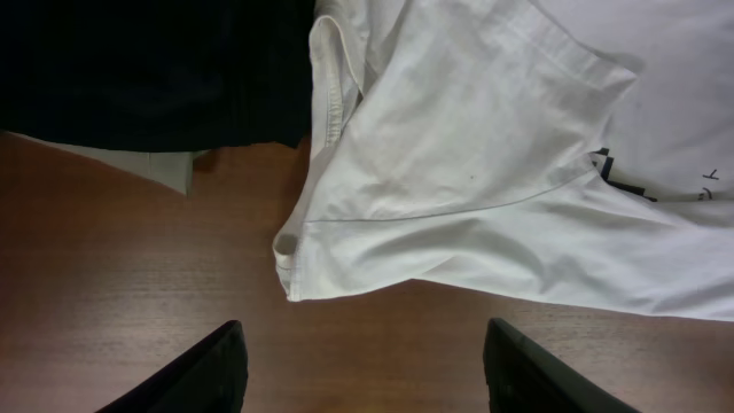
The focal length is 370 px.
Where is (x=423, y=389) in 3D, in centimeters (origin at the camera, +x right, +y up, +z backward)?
(5.3, -17.2, -35.0)

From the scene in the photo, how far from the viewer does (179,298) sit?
0.33 m

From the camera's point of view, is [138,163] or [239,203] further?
[239,203]

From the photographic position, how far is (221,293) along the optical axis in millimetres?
325

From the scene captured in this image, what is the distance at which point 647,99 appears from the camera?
0.918 ft

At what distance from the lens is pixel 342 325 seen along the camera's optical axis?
13.10 inches

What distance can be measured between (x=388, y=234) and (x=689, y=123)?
0.25 meters

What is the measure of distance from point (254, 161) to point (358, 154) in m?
0.08

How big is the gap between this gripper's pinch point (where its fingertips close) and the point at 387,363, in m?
0.27

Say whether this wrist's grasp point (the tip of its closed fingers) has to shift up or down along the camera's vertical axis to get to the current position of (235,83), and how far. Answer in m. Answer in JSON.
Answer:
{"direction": "up", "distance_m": 0.107}

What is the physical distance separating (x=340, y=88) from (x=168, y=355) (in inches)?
11.27

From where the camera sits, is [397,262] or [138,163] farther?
[397,262]

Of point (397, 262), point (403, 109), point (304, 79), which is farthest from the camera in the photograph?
point (397, 262)

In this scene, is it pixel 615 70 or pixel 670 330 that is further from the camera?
pixel 670 330

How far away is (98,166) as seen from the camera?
0.30 meters

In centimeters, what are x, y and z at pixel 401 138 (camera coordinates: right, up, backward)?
(2.6, 5.4, -29.0)

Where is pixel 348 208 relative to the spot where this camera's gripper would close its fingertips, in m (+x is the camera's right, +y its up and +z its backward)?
(-0.015, 0.033, -0.209)

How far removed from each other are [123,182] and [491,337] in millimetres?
315

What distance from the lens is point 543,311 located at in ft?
1.08

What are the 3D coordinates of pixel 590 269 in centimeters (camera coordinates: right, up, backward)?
(19.0, -5.3, -31.7)

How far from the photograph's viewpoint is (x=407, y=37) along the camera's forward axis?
0.25 metres

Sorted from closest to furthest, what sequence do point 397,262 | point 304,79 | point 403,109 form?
point 304,79, point 403,109, point 397,262

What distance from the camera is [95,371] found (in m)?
0.35

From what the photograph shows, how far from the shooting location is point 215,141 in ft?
0.81

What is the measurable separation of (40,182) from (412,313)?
328mm

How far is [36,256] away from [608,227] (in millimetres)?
487

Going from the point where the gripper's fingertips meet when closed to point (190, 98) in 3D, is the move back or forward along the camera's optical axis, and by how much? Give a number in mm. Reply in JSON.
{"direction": "forward", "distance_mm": 111}
